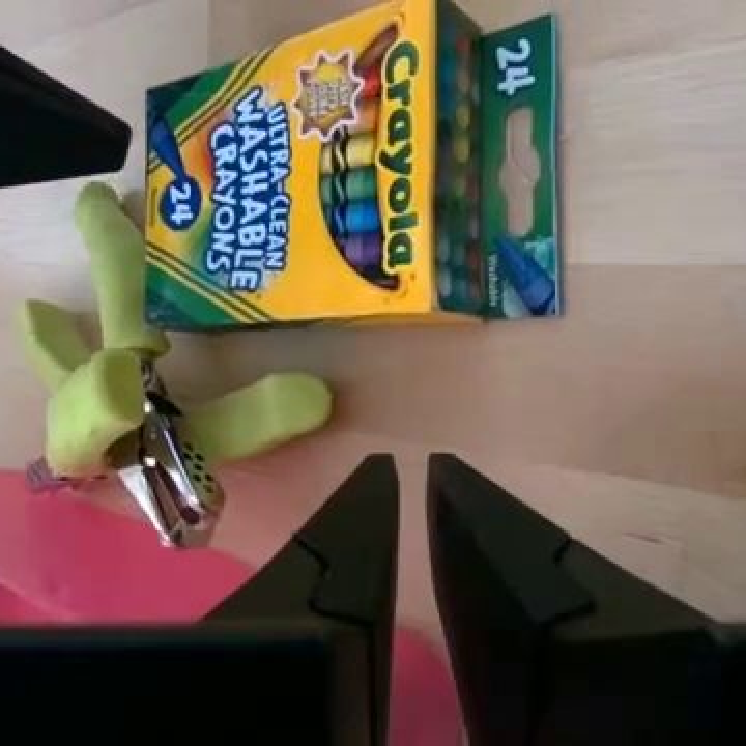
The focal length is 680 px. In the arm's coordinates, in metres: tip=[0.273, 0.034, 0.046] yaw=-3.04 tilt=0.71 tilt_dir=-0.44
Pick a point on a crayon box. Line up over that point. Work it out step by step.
Crayon box: at (349, 168)
Where the gripper would land: (551, 445)
Gap right in the image ≈ -0.041 m
Gap up in the image ≈ 0.065 m
Image right, in the arm's axes = (cos(yaw), sin(yaw)) = (cos(-3.04), sin(-3.04)) = (-0.995, -0.101)
Image up, in the arm's axes = (-sin(yaw), cos(yaw)) = (0.101, -0.995)
Move = gap right × image right + gap up × image up = -0.041 × (-0.995, -0.101) + 0.065 × (0.101, -0.995) = (0.047, -0.061) m
Target = tip + move = (0.273, 0.034) + (0.047, -0.061) = (0.320, -0.027) m
Length of the move = √(0.047² + (-0.061)²) = 0.077 m
Lined up already (within 0.02 m)? 0.077 ≥ 0.02, so no
